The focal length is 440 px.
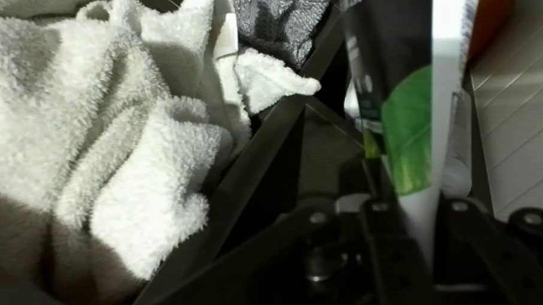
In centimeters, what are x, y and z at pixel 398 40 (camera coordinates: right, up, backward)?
(4.2, 3.8, -14.3)

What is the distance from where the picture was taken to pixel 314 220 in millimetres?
118

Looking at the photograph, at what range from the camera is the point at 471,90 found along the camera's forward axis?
0.679 m

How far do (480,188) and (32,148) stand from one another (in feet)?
1.350

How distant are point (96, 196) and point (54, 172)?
0.022m

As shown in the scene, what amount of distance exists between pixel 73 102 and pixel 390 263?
0.569 feet

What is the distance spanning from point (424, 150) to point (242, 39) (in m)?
0.407

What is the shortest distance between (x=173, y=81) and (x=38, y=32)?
0.348ft

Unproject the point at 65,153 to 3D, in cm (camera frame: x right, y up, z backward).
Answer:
(-9.3, 0.0, -21.2)

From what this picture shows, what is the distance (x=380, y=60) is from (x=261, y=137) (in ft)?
0.535

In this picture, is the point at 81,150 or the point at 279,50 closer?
the point at 81,150

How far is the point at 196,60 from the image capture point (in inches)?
12.60

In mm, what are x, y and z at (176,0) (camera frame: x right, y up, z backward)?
(-75, 121, -358)

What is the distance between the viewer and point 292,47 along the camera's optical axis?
0.549 m

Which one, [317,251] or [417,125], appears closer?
[317,251]

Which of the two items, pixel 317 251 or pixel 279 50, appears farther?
pixel 279 50

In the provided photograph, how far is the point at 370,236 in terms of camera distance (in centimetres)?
10.5

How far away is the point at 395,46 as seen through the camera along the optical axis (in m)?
0.144

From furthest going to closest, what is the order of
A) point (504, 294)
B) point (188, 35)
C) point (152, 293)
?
point (188, 35) → point (152, 293) → point (504, 294)

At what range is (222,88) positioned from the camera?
34.8 cm

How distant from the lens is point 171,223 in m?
0.210

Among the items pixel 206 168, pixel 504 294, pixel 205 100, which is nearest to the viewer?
pixel 504 294

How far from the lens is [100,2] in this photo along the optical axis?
1.026 feet
